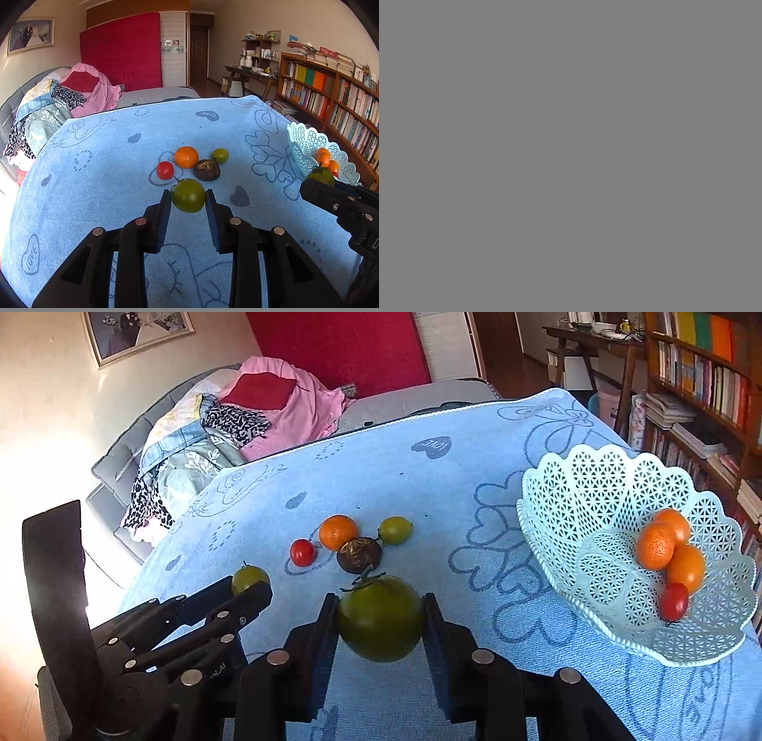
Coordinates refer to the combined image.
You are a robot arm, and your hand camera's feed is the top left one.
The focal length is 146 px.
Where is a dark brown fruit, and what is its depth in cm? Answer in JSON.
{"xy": [207, 170], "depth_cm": 21.6}
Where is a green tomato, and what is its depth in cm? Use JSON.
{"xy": [188, 195], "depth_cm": 11.3}
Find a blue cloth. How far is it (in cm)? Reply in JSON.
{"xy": [107, 170], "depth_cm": 23.3}
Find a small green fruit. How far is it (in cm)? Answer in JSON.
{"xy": [221, 156], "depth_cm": 24.3}
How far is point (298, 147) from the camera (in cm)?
17.9
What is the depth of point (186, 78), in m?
3.064
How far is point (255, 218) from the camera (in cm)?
17.1
